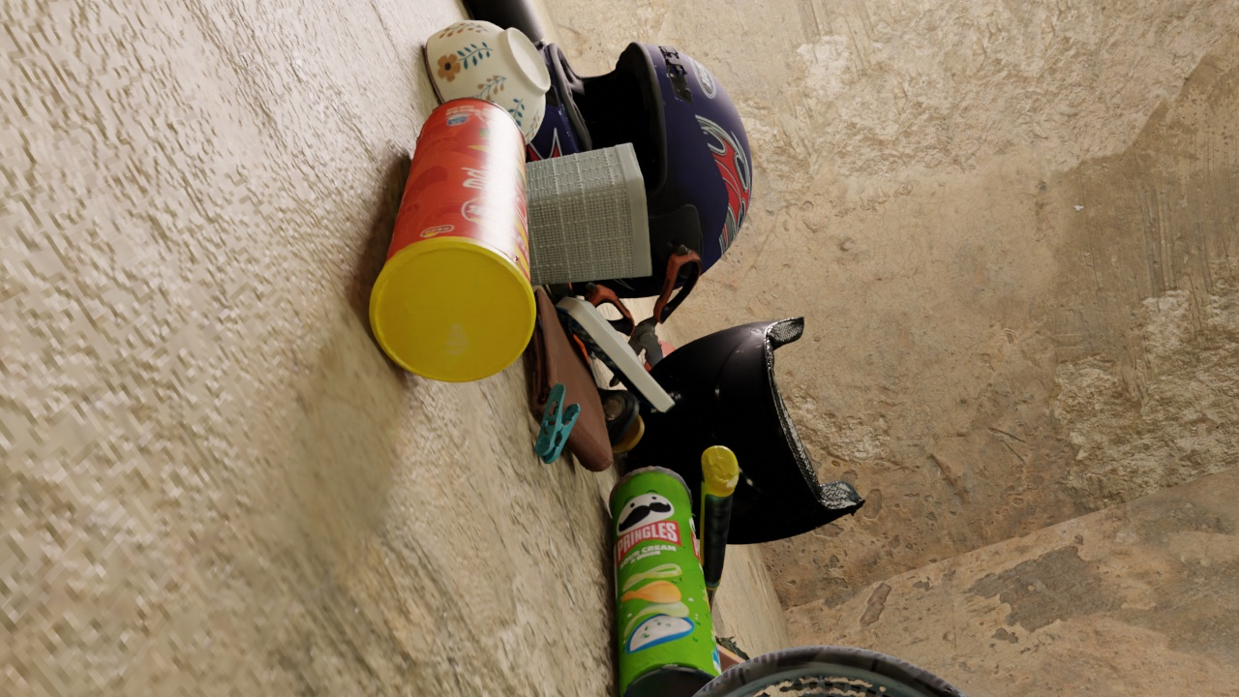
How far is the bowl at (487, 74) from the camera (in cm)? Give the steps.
Edge pixels: (424, 45), (545, 104)
Real span across the line of sight: about 10.9 cm
Span in the image = sqrt((545 - 424)^2 + (104 - 45)^2) = 135 px
Focal length: about 890 px
Depth = focal length * real span / span in the image = 890 * 10.9 / 135 = 71.9 cm
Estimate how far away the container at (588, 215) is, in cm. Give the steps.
Edge pixels: (591, 150), (590, 281)
Real span across the line of sight: about 11.0 cm
Span in the image = sqrt((591 - 590)^2 + (281 - 150)^2) = 131 px
Depth = focal length * real span / span in the image = 890 * 11.0 / 131 = 74.7 cm
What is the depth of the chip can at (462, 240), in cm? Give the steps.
Edge pixels: (505, 110), (424, 378)
Real span across the line of sight: about 14.9 cm
Span in the image = sqrt((505 - 424)^2 + (378 - 110)^2) = 280 px
Depth = focal length * real span / span in the image = 890 * 14.9 / 280 = 47.4 cm
